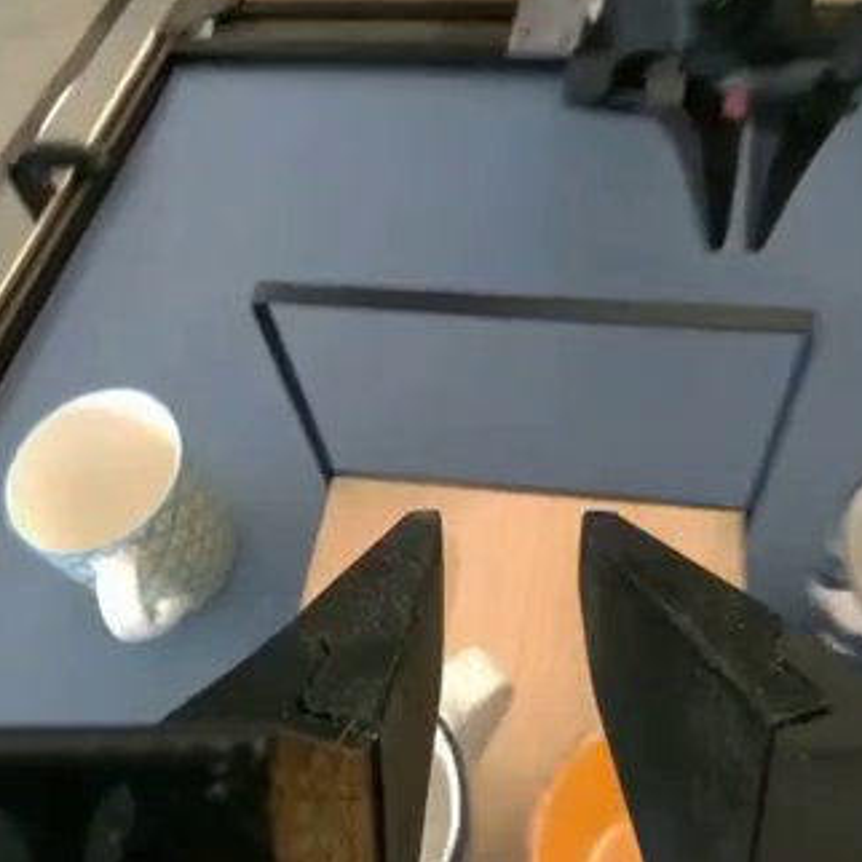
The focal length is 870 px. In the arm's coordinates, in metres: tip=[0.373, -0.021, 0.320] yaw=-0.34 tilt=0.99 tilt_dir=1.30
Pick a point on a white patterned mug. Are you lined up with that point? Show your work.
White patterned mug: at (119, 496)
Spot straight below the gripper: (535, 818)
Error right in the picture ≈ -0.188 m
Error up in the picture ≈ 0.157 m
Picture right, in the arm's axes = (cos(yaw), sin(yaw)) = (cos(-0.34), sin(-0.34)) = (0.943, -0.333)
Picture up, in the arm's axes = (-sin(yaw), cos(yaw)) = (0.333, 0.943)
Move = error right · picture right + error up · picture up = -0.188 · (0.943, -0.333) + 0.157 · (0.333, 0.943) = (-0.125, 0.211) m
Target = tip + move = (0.373, -0.021) + (-0.125, 0.211) = (0.248, 0.190) m
Length of the move = √((-0.125)² + 0.211²) = 0.245 m
Lined up (within 0.02 m)? 0.245 ≥ 0.02, so no
